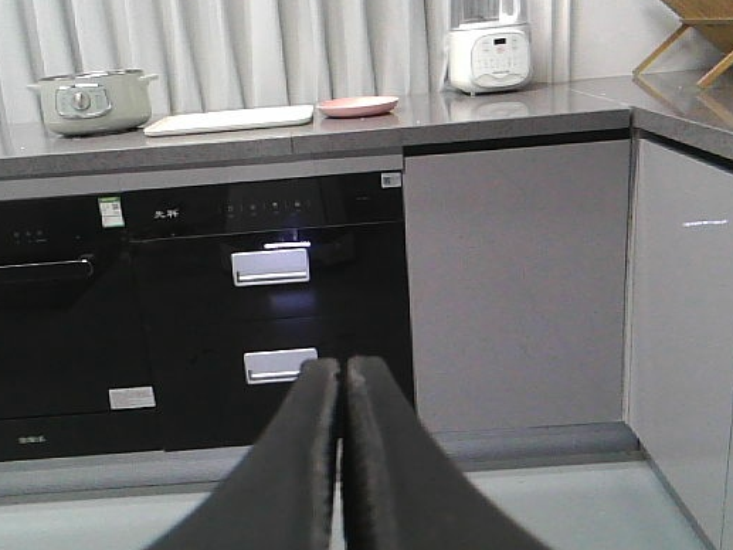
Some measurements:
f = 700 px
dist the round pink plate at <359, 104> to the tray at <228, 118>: 33 centimetres
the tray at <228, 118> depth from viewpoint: 171 centimetres
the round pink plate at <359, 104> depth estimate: 163 centimetres
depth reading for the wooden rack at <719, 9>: 161 centimetres
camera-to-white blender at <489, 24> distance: 178 centimetres
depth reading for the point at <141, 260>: 151 centimetres
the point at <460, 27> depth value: 181 centimetres
